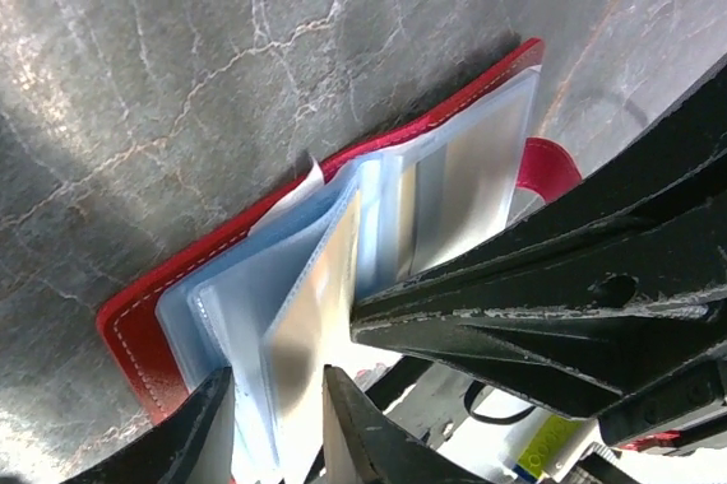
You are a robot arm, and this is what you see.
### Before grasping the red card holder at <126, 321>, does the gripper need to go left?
yep

